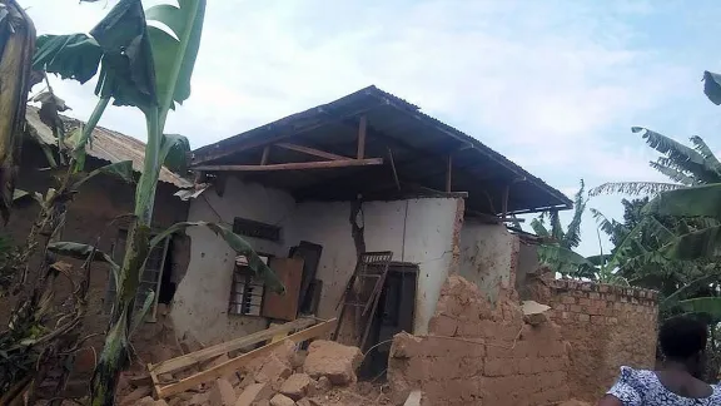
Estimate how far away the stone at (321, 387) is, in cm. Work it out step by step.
Edges: (310, 385), (332, 385)
Real size ≈ 24.4 cm
Size in pixels = 332 - 310 = 22 px
Focal length ≈ 610 px
Depth = focal length * real size / size in pixels = 610 * 24.4 / 22 = 676.5 cm
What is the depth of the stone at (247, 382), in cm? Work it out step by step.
Edges: (237, 386), (255, 376)
Real size ≈ 23.1 cm
Size in pixels = sqrt((255 - 237)^2 + (386 - 376)^2) = 21 px
Depth = focal length * real size / size in pixels = 610 * 23.1 / 21 = 671.0 cm
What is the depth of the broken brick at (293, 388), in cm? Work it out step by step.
Edges: (279, 387), (313, 387)
Real size ≈ 35.4 cm
Size in pixels = 313 - 279 = 34 px
Depth = focal length * real size / size in pixels = 610 * 35.4 / 34 = 635.1 cm
